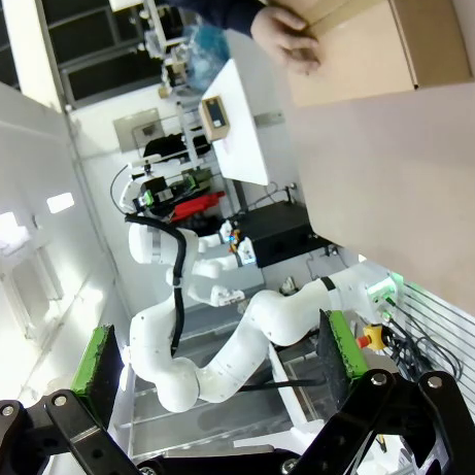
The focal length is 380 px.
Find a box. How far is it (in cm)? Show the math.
Position in the image: (212, 110)
Edges: (207, 99), (220, 138)
Apparent span = sqrt((220 - 207)^2 + (138 - 99)^2) = 41 px
Real span ≈ 23.4 cm
Distance = focal length * real span / apparent span = 380 * 23.4 / 41 = 216.9 cm
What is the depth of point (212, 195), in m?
5.693
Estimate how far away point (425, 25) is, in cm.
30.3
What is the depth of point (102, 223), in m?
5.787
